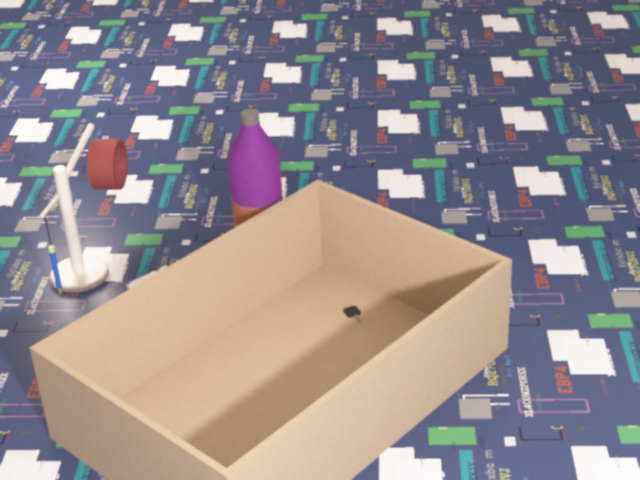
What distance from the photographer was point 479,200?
2.22 metres

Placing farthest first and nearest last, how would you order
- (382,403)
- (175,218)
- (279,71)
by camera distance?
(279,71)
(175,218)
(382,403)

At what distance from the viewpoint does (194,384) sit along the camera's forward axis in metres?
1.79

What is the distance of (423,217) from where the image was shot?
85.82 inches

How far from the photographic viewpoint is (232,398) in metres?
1.76

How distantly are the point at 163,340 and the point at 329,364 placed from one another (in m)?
0.26

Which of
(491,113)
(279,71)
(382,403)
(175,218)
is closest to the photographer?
(382,403)

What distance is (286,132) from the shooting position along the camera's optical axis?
98.55 inches

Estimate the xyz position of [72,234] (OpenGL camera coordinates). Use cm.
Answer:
(-43.1, 1.0, -200.3)

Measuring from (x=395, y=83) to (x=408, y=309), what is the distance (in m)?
0.90

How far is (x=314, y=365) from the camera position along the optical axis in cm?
181.5

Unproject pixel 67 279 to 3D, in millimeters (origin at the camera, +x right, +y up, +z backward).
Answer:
(-447, -70, -2033)

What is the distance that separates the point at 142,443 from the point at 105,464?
139mm

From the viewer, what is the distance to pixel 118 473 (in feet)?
5.22

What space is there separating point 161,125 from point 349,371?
97.6 cm

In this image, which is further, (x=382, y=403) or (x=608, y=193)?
(x=608, y=193)

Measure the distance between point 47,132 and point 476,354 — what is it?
4.050ft

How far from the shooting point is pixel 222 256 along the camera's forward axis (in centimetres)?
184.2

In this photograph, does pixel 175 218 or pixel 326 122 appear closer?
pixel 175 218

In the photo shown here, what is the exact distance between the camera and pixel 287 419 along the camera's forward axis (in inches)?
67.34

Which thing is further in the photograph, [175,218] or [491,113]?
[491,113]

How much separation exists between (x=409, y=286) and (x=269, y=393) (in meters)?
0.32

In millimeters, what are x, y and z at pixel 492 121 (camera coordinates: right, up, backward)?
(376, 258, -2502)
